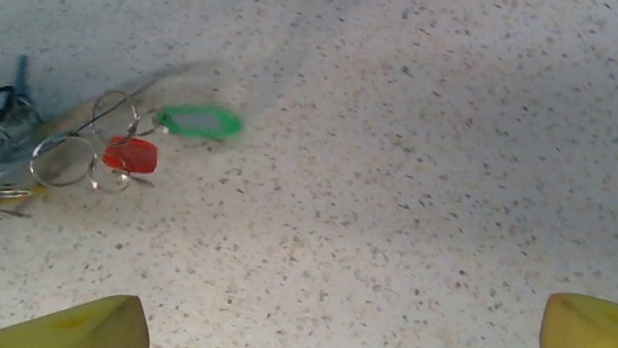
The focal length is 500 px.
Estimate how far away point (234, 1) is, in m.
0.30
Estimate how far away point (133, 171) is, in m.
0.28
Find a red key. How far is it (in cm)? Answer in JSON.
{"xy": [133, 156], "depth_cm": 27.8}
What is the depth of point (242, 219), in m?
0.25
